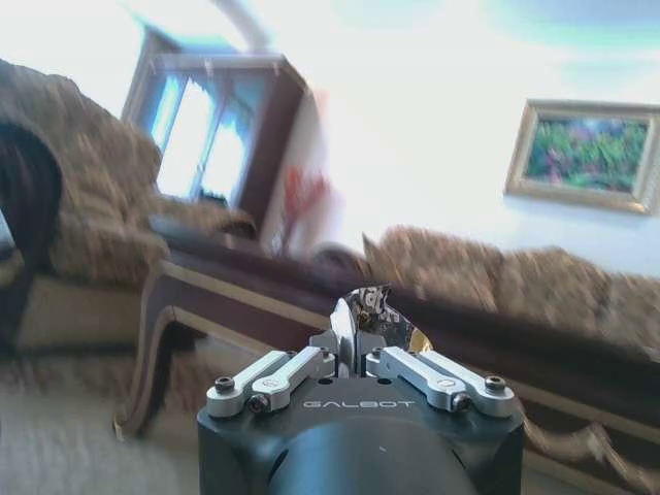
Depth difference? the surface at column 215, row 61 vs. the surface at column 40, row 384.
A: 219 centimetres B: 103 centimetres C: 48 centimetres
A
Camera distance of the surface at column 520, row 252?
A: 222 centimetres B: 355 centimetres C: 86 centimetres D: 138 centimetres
A
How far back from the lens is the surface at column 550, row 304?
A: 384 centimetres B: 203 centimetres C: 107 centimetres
B
